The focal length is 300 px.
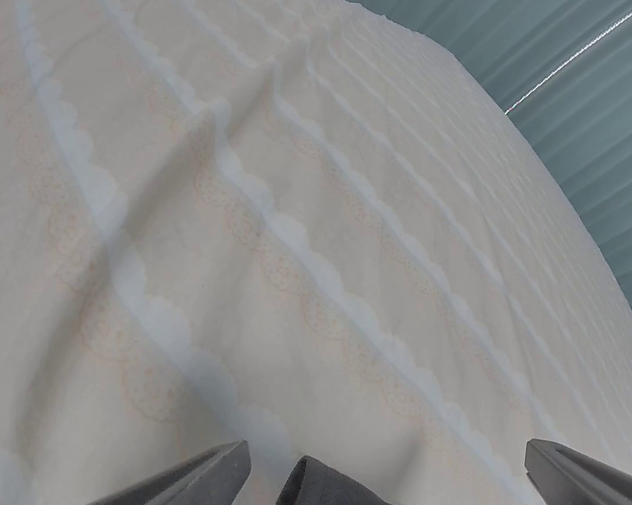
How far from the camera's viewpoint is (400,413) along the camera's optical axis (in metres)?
0.131

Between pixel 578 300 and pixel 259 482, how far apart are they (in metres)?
0.523

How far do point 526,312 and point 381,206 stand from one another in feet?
0.609

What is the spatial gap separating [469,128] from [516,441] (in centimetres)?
48.6

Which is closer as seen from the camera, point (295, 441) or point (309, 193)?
point (295, 441)

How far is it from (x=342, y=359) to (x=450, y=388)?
75 millimetres

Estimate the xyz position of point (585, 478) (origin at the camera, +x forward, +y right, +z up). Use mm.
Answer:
(41, 64, -54)

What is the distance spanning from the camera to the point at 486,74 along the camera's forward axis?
3.628 ft

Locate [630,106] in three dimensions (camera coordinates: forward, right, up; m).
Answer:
(0.749, 1.197, 0.671)

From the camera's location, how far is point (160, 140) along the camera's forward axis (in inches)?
5.78

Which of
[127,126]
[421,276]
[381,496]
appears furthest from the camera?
[421,276]

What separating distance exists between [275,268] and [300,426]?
7.1 centimetres

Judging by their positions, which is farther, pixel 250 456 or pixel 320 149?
pixel 320 149

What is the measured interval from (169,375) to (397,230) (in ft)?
0.530

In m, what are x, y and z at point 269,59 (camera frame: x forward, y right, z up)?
(0.220, -0.041, 0.148)

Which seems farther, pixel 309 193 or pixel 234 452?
pixel 309 193

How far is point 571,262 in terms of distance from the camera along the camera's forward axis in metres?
0.445

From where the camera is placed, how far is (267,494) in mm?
89

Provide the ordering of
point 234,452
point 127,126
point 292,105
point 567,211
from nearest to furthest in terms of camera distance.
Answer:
point 234,452, point 127,126, point 292,105, point 567,211

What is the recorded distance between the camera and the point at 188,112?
0.554ft

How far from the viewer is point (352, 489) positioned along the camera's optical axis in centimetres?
9.4

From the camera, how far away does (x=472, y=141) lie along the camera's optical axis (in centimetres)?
42.5

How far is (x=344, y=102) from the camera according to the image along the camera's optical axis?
0.266m
